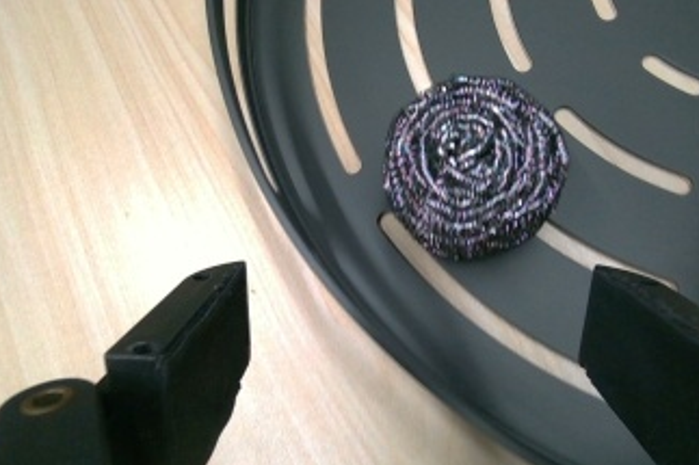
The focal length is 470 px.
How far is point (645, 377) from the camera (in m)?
0.079
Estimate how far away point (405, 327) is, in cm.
17.2
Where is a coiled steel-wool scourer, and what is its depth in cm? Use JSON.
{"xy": [475, 167], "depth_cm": 14.1}
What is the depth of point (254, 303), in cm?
18.3
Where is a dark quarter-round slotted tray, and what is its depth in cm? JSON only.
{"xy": [693, 29], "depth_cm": 18.1}
